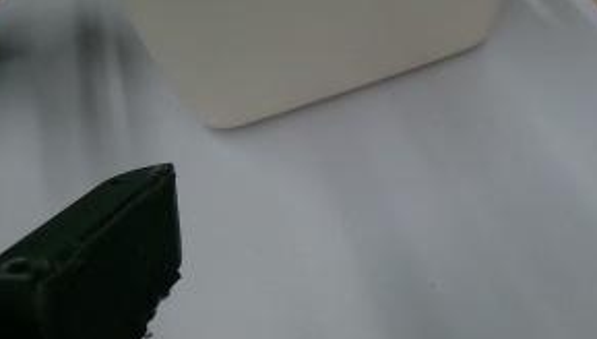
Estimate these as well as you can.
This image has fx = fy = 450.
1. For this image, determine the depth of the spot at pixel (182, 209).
30.0cm or so.
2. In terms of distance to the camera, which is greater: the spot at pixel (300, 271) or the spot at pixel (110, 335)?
The spot at pixel (300, 271) lies farther out.
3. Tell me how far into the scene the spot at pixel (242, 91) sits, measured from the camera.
28.5cm.
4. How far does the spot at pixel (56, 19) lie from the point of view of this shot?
Around 40.3cm.
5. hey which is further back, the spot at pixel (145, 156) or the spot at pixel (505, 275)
It's the spot at pixel (145, 156).
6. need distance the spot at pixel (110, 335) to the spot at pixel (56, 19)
Straight line: 40.8cm.
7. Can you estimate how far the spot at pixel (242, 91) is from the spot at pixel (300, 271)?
It's about 11.6cm.
